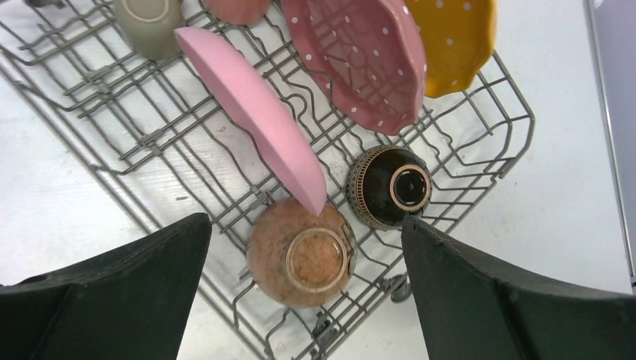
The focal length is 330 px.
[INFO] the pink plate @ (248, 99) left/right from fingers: 3.9cm to the left.
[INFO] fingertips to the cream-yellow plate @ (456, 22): 28.6cm.
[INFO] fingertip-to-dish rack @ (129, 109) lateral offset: 20.4cm to the left.
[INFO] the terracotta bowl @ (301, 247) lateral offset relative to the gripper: 1.1cm to the left.
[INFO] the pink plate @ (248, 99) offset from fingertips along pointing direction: 9.0cm.
